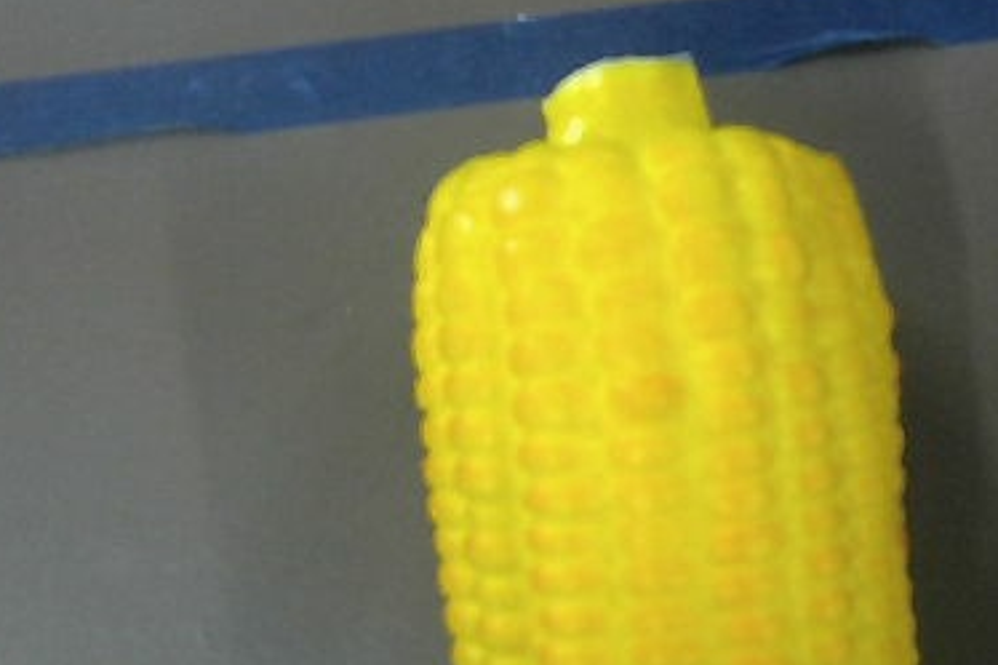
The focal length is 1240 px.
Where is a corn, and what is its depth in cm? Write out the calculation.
Pixel: (660, 375)
Edge pixels: (443, 591), (906, 555)
Size in pixels = √((906 - 443)² + (591 - 555)²) = 464 px
Physical size ≈ 4.9 cm
Distance = focal length × physical size / size in pixels = 1240 × 4.9 / 464 = 13.1 cm
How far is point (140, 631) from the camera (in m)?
0.155
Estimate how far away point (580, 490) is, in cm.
12.1
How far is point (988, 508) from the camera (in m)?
0.159
